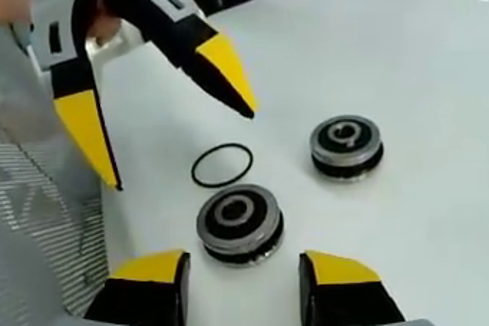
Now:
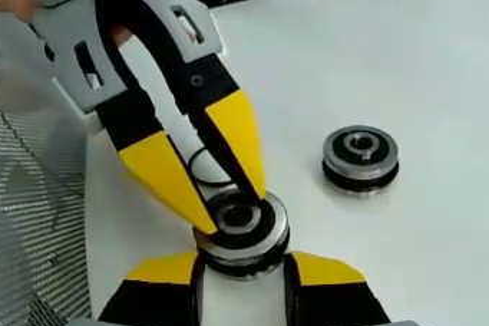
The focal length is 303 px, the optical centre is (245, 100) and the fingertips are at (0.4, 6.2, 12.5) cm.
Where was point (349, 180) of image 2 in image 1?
[335, 168]
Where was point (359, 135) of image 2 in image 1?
[341, 125]
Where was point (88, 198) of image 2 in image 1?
[104, 214]
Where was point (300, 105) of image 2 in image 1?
[293, 99]
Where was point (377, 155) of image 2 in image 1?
[361, 141]
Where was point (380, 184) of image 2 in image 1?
[368, 168]
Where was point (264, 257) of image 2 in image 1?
[261, 245]
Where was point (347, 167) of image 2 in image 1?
[331, 156]
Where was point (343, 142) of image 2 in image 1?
[327, 134]
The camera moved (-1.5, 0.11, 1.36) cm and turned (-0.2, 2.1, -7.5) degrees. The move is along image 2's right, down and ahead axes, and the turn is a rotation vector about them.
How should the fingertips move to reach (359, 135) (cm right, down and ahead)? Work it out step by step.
Match in image 1: (341, 125)
Lens distortion: small
Without the rotation = (341, 125) rotated by (0.2, -2.1, 7.5) degrees = (325, 135)
Disparity in x = 325 − 359 = -34 px
Pixels from centre = 325 − 245 = 80 px
Depth = (focal length × move right − pixels from centre × move ahead) / disparity = (303 × (-1.5) − 80 × 1.36) / (-34) = (-454.5 − 108.8) / (-34) = -563.3 / (-34) = 16.6 cm
Right of the camera ≈ 6.6 cm
Down from the camera ≈ 2.0 cm
From the fingertips = (right, down, depth) − fingertips = (6.6, 2.0, 16.6) − (0.4, 6.2, 12.5) = (6.2, -4.2, 4.1) cm
If I closed now, would that point be between the fingertips? no
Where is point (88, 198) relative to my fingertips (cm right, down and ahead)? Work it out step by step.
Match in image 1: (104, 214)
Lens distortion: too large to triangulate
Estimated depth ≈ 16.7 cm
Right of the camera ≈ -10.0 cm
Down from the camera ≈ 6.2 cm
From the fingertips = (right, down, depth) − fingertips = (-10.0, 6.2, 16.7) − (0.4, 6.2, 12.5) = (-10.4, 0.0, 4.2) cm
If I closed now, would that point be between the fingertips? no
